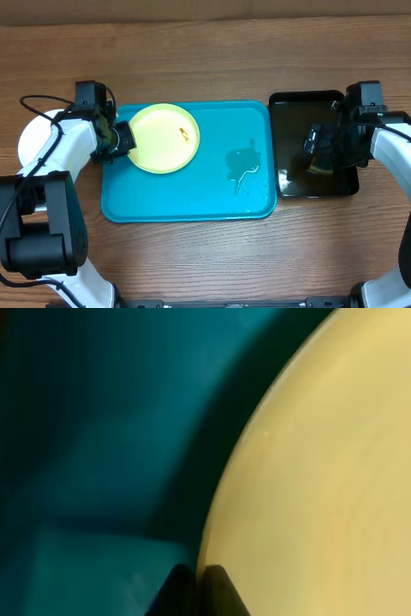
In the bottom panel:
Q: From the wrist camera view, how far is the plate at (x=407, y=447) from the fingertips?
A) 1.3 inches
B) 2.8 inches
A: B) 2.8 inches
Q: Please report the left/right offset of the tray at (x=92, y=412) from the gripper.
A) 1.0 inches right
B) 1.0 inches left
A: B) 1.0 inches left
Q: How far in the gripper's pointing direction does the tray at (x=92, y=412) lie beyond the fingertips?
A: 0.8 inches
